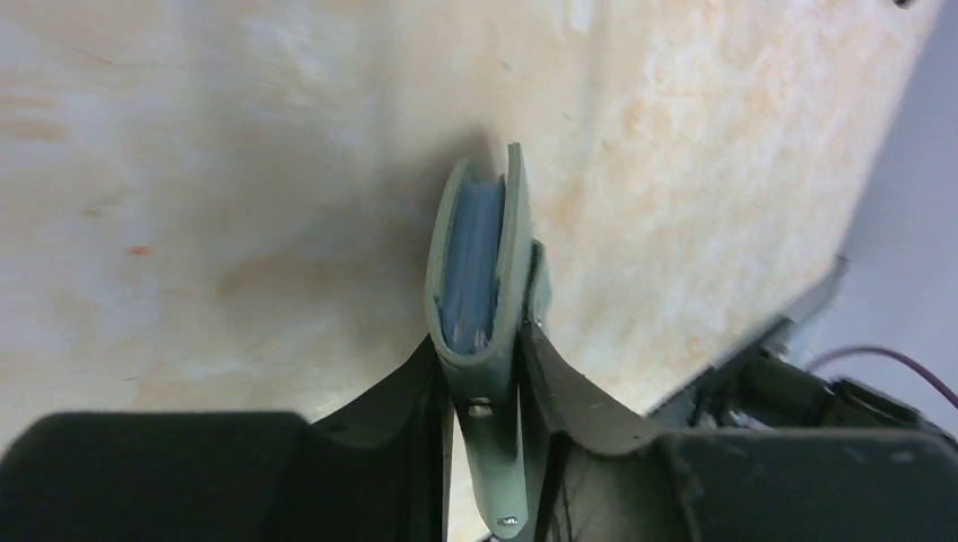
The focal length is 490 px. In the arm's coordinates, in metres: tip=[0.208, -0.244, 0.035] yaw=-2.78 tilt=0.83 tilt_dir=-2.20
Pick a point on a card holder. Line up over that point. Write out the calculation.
Card holder: at (514, 248)
Going straight down, the gripper lands at: (439, 305)
Error right in the image ≈ -0.011 m (measured parallel to the ground, though from here the point appears right of the landing spot)
Error up in the image ≈ 0.038 m
Image right, in the arm's axes = (cos(yaw), sin(yaw)) = (cos(-2.78), sin(-2.78)) = (-0.935, -0.354)
Image up, in the arm's axes = (-sin(yaw), cos(yaw)) = (0.354, -0.935)
Move = error right × image right + error up × image up = -0.011 × (-0.935, -0.354) + 0.038 × (0.354, -0.935) = (0.024, -0.032) m
Target = tip + move = (0.208, -0.244) + (0.024, -0.032) = (0.232, -0.276) m
Distance to move = √(0.024² + (-0.032)²) = 0.040 m
Lined up before moving (within 0.02 m)? 0.040 ≥ 0.02, so no
